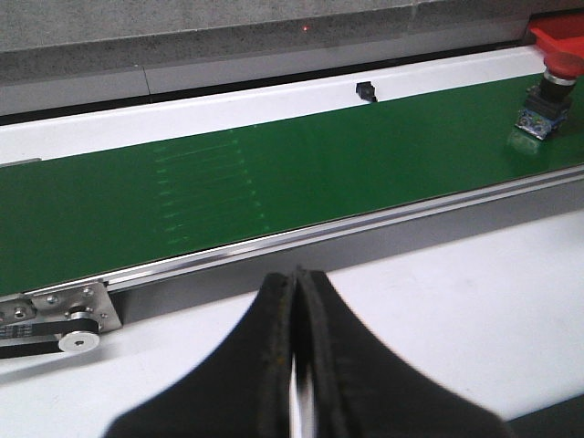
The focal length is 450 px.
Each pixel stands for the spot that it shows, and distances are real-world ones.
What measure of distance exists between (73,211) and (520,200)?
439 mm

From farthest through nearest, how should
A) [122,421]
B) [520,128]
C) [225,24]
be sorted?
[225,24] > [520,128] > [122,421]

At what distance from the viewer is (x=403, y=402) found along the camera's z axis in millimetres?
62

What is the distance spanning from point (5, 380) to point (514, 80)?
0.574 meters

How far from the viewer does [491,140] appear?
17.37 inches

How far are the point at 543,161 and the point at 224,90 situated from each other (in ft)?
1.345

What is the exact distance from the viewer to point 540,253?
431 millimetres

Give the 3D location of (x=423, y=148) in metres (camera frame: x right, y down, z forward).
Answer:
(0.126, -0.049, 0.432)

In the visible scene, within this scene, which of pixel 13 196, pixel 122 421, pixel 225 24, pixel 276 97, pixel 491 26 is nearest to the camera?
pixel 122 421

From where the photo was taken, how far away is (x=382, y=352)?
7.8 cm

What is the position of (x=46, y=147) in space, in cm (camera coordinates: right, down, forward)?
(-29.5, -6.2, 54.1)

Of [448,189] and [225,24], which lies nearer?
[448,189]

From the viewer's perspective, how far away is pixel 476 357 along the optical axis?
1.178 feet

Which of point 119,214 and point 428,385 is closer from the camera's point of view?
point 428,385

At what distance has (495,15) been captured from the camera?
0.668 meters

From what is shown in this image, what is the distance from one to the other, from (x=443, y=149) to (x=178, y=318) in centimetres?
28.9

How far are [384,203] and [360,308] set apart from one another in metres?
0.095

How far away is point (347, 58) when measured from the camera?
652 millimetres

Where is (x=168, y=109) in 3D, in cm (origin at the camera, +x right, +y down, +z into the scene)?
(-16.6, -11.8, 59.8)

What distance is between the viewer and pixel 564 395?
338mm

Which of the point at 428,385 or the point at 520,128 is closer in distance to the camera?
the point at 428,385

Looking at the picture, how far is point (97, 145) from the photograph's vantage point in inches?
21.44

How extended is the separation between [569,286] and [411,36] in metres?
0.409
